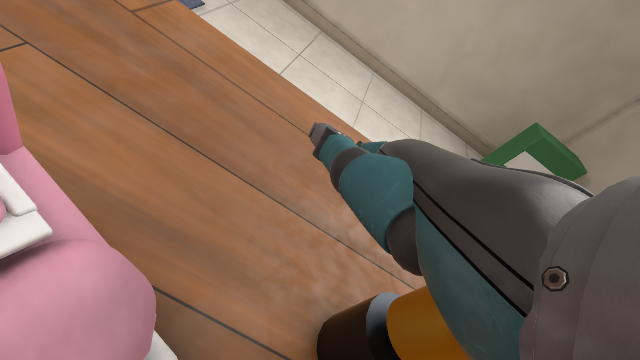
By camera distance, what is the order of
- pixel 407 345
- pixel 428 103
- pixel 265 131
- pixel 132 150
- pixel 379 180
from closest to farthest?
pixel 379 180
pixel 407 345
pixel 132 150
pixel 265 131
pixel 428 103

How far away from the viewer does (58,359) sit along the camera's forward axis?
0.368 feet

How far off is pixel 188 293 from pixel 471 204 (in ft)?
0.79

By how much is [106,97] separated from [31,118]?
0.214 ft

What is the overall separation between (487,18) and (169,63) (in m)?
2.75

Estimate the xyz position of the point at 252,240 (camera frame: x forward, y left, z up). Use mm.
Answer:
(299, 68, -61)

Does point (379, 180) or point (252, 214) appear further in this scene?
point (252, 214)

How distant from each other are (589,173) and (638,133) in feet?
1.36

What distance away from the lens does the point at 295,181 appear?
0.38 meters

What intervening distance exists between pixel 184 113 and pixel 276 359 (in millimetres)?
276

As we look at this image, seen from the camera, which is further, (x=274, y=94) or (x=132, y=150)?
(x=274, y=94)

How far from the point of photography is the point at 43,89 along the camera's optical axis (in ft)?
0.90

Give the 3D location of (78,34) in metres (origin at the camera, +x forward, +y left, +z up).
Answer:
(0.330, 0.269, 0.162)

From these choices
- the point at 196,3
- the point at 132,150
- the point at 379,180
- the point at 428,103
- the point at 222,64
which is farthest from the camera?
the point at 428,103

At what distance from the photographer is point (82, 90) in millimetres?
295

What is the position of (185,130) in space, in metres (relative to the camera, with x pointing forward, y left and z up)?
(0.332, 0.151, 0.055)

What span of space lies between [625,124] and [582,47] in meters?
0.73

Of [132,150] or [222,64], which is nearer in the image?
[132,150]

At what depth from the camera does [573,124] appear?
2.69m

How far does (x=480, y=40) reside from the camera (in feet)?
8.10

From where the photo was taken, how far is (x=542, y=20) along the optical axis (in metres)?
2.28

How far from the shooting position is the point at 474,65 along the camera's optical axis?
2600 mm

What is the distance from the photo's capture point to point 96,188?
25.1 centimetres
